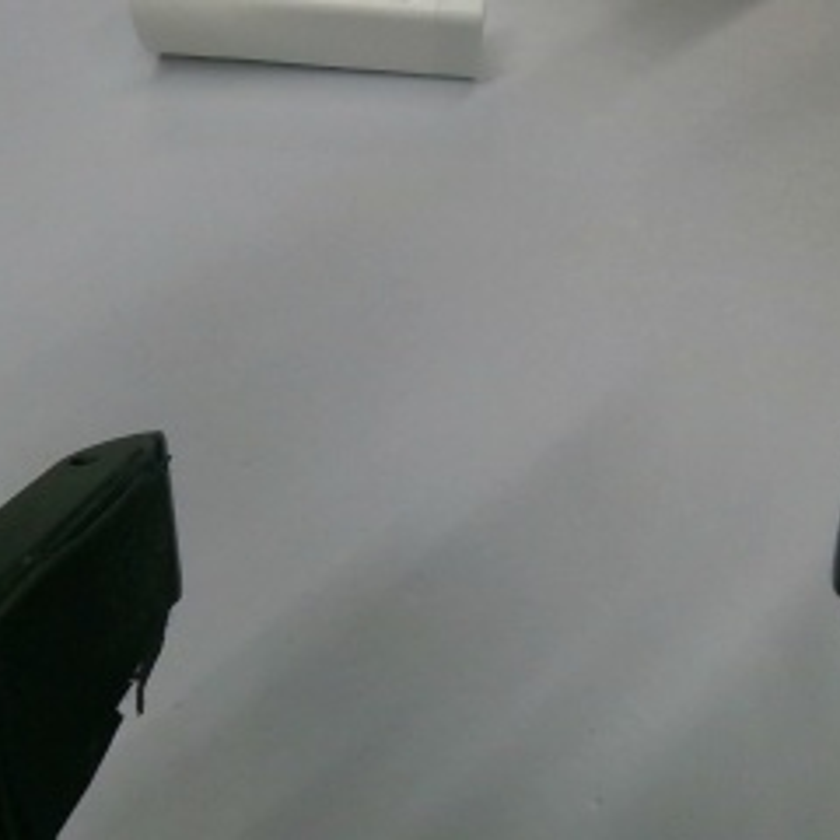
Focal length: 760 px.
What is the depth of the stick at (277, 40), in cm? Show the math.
Actual span ≈ 8.8 cm
Endpoints: (141, 40), (484, 40)
Apparent span = 484 − 141 = 343 px
Distance = focal length × actual span / apparent span = 760 × 8.8 / 343 = 19.5 cm
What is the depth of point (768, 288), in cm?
17.2
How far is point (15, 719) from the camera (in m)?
0.062
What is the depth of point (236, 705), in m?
0.131
